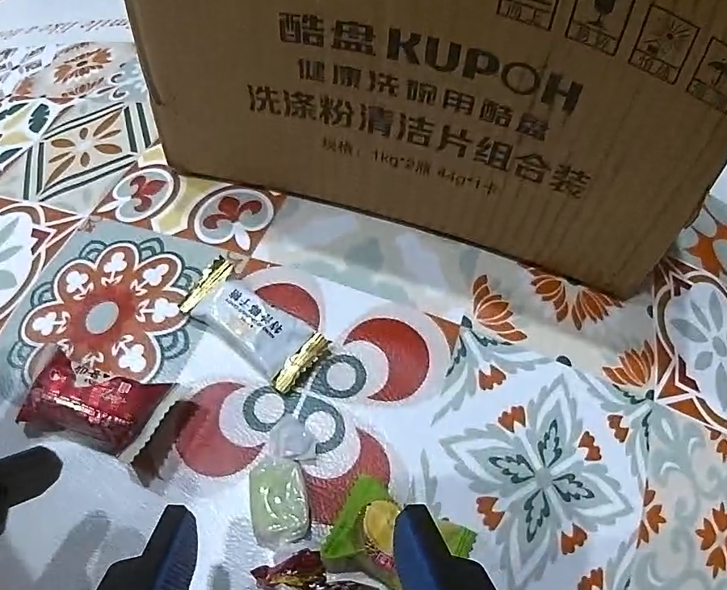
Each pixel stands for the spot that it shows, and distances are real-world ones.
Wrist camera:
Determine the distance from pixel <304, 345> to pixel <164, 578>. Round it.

11 cm

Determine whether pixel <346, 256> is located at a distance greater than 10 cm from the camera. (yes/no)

Yes

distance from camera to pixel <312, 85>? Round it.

18 cm

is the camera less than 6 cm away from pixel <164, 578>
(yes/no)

No

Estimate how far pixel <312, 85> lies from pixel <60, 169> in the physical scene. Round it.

17 cm

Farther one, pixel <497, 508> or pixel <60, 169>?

Pixel <60, 169>

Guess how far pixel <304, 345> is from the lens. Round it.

18 cm

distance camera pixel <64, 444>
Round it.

15 cm

